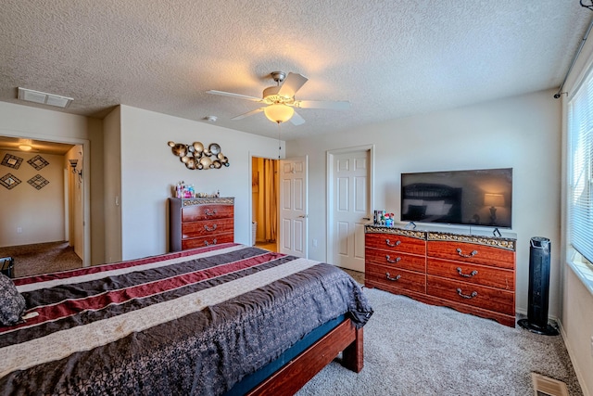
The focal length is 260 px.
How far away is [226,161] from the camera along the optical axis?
425 cm

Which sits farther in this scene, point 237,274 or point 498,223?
point 498,223

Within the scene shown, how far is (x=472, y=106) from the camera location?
308 centimetres

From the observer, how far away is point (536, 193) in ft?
8.92

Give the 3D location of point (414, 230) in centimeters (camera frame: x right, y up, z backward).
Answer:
(143, -39, -314)

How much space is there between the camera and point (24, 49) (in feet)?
6.26

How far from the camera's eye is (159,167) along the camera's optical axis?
3.52m

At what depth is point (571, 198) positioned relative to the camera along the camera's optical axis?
2330 millimetres

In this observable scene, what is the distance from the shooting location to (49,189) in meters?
6.42

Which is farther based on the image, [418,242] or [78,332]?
[418,242]

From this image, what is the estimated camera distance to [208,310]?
4.04ft

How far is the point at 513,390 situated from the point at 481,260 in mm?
1250

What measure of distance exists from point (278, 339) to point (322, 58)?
199 centimetres

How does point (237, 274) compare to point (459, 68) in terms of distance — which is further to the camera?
point (459, 68)

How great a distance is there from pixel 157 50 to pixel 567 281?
3.93 m

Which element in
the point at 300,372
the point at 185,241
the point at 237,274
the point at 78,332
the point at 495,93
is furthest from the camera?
the point at 185,241

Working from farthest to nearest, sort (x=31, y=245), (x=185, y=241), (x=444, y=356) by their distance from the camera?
(x=31, y=245) → (x=185, y=241) → (x=444, y=356)

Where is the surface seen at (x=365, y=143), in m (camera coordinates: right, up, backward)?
(1.07, 0.85, -4.04)

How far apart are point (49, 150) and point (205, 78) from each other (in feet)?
19.6

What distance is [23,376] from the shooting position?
78cm

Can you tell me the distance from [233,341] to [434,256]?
2587 millimetres

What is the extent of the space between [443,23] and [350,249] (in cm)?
336

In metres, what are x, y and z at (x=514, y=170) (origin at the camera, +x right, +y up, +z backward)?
(2.39, 0.30, -2.84)
